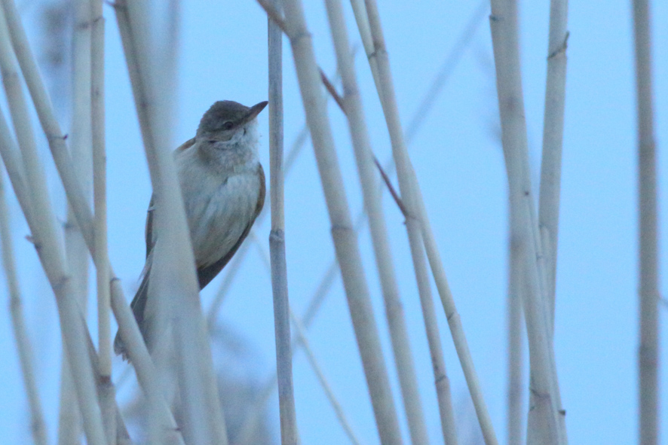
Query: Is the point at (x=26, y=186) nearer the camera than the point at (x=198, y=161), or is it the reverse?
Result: It's the point at (x=26, y=186).
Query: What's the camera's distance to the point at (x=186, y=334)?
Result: Depth: 38.9 cm.
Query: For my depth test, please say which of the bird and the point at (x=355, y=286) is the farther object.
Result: The bird is the more distant one.
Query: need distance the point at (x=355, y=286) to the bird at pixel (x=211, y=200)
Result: It's about 28.7 cm.
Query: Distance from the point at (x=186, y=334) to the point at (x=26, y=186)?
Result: approx 9.2 cm
